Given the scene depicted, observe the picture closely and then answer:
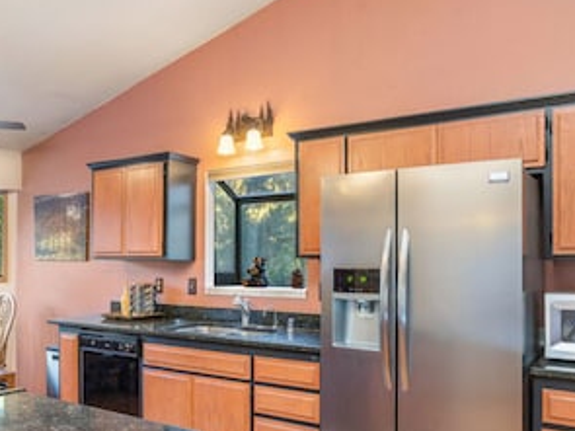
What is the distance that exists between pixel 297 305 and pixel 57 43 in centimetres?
251

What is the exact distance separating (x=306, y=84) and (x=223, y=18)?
83cm

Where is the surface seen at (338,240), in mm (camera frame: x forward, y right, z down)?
(2891, 249, 141)

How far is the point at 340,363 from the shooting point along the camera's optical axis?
2.83 metres

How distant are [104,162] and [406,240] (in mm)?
2799

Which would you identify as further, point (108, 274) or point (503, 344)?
point (108, 274)

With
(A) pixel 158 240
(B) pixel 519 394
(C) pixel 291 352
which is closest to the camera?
(B) pixel 519 394

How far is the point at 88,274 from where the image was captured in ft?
16.2

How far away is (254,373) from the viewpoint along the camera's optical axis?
3.21 m

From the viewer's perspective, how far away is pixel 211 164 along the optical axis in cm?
432

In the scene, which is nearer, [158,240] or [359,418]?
[359,418]

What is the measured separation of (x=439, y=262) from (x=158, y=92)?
296 centimetres

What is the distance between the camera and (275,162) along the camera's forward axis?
13.2ft

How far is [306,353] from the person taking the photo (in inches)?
120

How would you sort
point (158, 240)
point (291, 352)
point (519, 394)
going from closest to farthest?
point (519, 394), point (291, 352), point (158, 240)

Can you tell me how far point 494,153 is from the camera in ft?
9.56

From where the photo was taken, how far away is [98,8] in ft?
12.1

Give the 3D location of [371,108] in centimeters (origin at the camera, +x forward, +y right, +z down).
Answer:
(367, 51, -66)

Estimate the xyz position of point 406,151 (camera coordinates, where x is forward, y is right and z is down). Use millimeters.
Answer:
(3142, 632, -334)

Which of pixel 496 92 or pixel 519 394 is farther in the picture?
pixel 496 92

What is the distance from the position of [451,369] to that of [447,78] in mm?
1745

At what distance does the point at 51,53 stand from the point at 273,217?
2014 mm

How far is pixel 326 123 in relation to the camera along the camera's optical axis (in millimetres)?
3834
